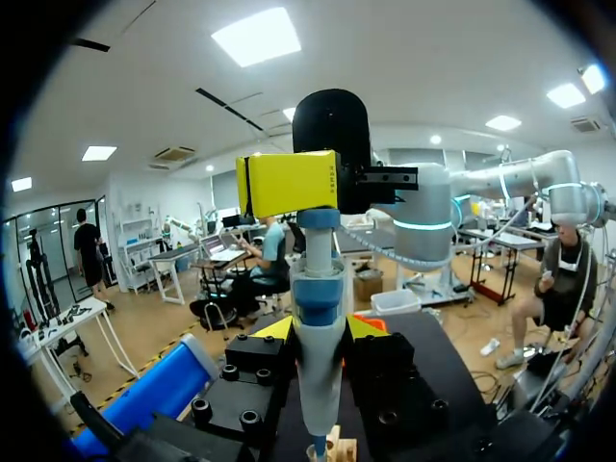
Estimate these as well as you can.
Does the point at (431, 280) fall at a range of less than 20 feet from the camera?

Yes

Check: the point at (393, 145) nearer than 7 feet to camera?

No

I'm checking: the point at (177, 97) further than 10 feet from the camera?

No

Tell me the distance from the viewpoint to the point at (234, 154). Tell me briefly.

Depth: 12.8 feet.

